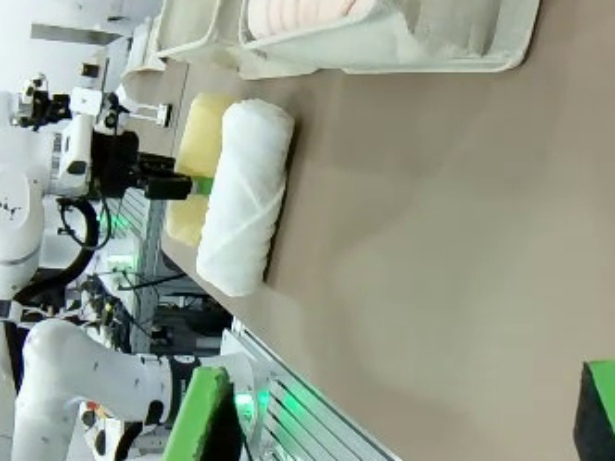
the point at (8, 65) camera depth:
4.570 m
the point at (117, 328) camera depth:
2.449 m
the point at (319, 219) camera depth:
0.681 m
the point at (439, 186) camera depth:
0.508 m
the point at (551, 112) camera depth:
0.409 m
the point at (421, 448) camera depth:
0.491 m
range to the point at (486, 397):
0.434 m
distance between the point at (117, 328) and the point at (421, 448):
2.125 m
